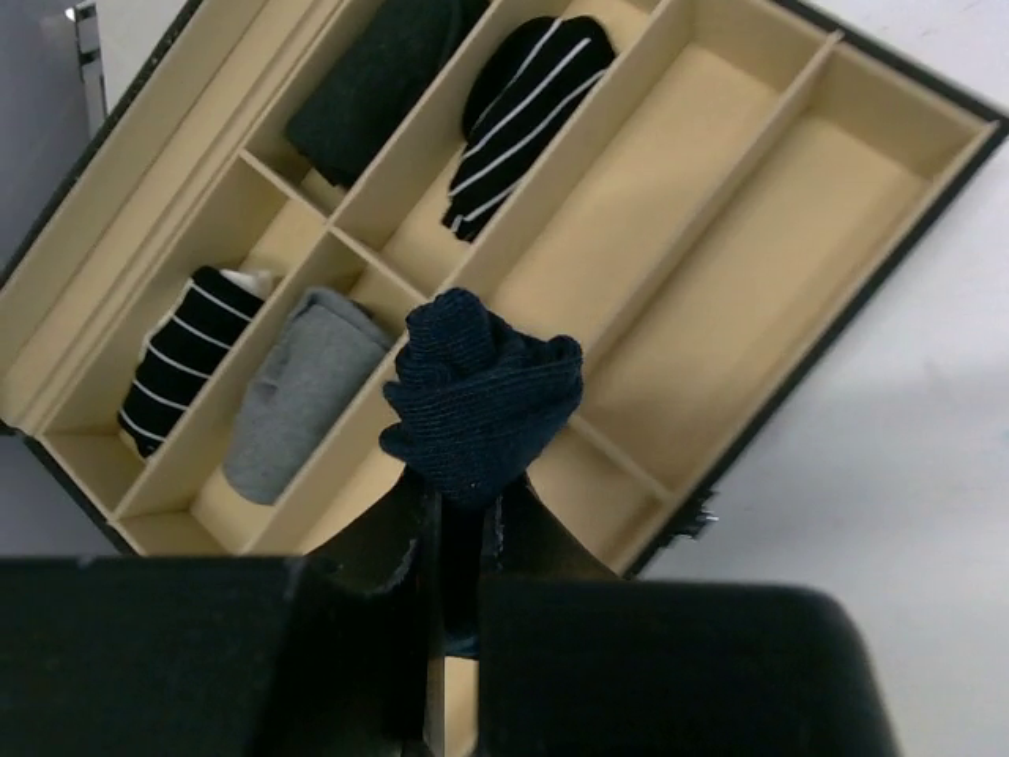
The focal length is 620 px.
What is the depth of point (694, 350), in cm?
25.6
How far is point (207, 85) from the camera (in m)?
0.27
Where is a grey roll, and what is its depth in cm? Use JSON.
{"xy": [327, 350], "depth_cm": 24.6}
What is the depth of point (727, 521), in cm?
25.4
